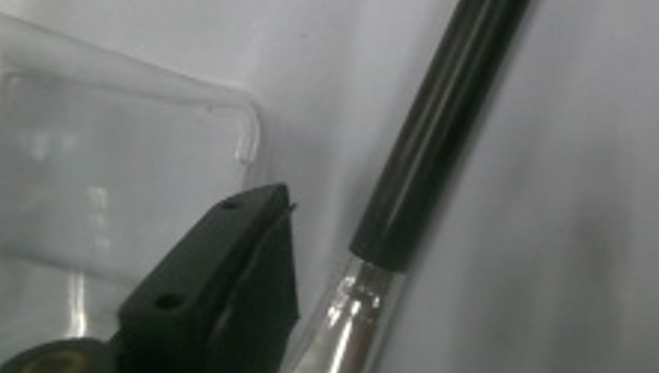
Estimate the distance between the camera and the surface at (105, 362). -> Roughly 67 mm.
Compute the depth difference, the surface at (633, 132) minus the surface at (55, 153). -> Roughly -27 mm.
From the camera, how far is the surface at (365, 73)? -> Roughly 126 mm.
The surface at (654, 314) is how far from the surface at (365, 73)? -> Roughly 72 mm.
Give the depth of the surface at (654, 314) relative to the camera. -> Roughly 113 mm.
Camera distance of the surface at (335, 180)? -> Roughly 127 mm.
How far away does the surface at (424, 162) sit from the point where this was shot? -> Roughly 116 mm.
